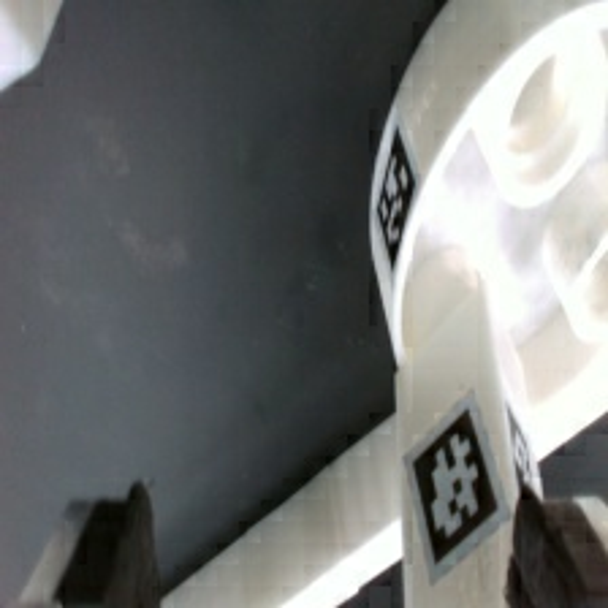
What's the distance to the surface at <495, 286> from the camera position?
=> roughly 175 millimeters
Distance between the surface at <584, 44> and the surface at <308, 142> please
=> roughly 84 millimeters
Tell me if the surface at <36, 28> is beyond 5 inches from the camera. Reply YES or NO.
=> NO
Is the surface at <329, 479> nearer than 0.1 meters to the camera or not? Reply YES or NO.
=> NO
